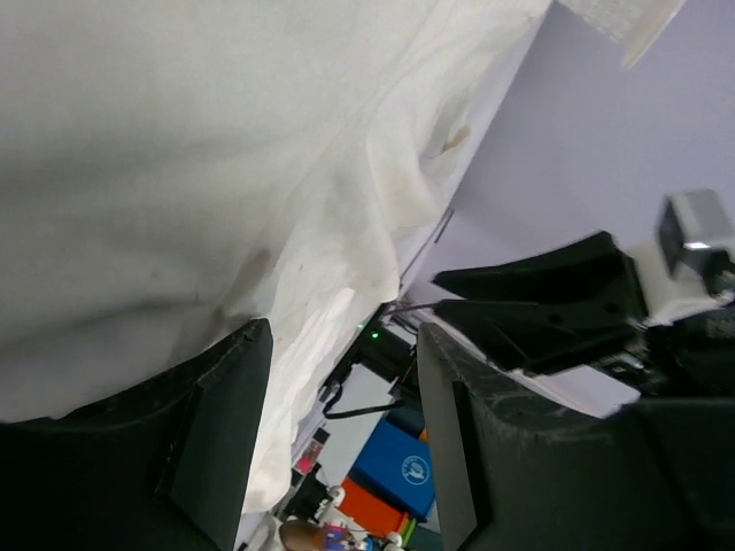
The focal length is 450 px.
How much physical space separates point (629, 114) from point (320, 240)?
0.547 metres

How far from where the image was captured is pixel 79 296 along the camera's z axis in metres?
0.072

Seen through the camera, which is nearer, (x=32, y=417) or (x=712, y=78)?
(x=32, y=417)

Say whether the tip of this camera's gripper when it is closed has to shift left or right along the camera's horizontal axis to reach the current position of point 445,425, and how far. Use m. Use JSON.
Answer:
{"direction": "right", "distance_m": 0.024}

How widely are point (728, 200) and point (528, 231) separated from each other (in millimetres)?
258

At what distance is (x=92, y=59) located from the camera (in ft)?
0.176

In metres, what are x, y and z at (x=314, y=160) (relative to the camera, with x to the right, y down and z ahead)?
(-0.012, -0.033, 0.123)

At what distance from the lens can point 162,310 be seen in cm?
9.7

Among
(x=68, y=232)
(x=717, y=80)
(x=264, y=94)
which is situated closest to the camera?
(x=68, y=232)

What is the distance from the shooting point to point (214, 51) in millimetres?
69

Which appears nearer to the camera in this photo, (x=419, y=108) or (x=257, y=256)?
(x=257, y=256)

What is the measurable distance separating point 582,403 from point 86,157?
97.6 cm

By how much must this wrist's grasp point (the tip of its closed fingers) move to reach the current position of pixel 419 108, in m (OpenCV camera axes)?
(0.031, -0.089, 0.040)

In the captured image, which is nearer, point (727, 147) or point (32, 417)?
point (32, 417)

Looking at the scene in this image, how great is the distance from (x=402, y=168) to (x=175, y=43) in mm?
142

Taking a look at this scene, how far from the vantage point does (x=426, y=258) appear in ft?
2.956

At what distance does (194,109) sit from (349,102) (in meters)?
0.061

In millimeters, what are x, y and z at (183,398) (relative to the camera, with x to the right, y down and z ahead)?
(-32, 22, 82)

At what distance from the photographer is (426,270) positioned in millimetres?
920

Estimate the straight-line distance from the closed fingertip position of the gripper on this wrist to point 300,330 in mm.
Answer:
81

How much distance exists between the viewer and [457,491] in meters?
0.084

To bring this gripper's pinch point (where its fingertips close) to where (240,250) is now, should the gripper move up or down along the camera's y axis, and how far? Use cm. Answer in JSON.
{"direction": "up", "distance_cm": 2.4}

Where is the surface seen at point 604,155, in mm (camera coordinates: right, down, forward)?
(327, -165, 594)

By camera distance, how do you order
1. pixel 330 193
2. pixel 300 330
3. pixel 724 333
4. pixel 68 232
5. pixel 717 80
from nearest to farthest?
1. pixel 68 232
2. pixel 330 193
3. pixel 300 330
4. pixel 724 333
5. pixel 717 80

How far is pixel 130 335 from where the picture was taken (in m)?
0.092

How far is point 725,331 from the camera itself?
29.3 cm

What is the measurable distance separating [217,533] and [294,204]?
0.083 metres
